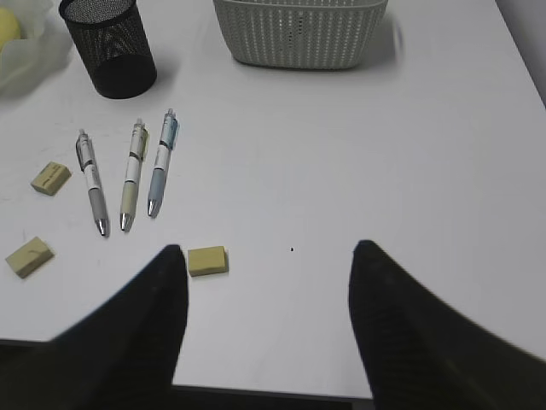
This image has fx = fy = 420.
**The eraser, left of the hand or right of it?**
left

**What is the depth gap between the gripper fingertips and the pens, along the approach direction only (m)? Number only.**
0.296

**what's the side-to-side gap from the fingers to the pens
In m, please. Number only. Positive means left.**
+0.136

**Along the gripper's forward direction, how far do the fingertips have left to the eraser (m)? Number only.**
0.204

